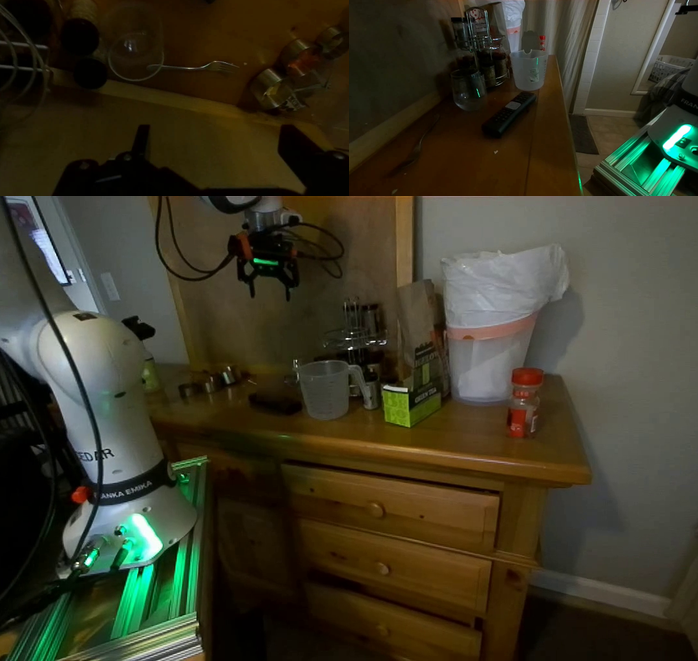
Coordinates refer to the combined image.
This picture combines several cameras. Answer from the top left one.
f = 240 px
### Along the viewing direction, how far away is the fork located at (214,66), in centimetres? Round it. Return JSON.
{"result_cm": 48}

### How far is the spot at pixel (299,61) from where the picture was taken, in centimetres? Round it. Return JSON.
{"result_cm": 48}

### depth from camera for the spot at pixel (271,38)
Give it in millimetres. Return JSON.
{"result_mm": 459}

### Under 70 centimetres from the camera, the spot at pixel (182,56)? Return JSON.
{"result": true}

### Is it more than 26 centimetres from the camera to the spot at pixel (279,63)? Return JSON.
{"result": true}

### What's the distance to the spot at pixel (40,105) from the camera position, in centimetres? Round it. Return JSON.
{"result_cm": 34}

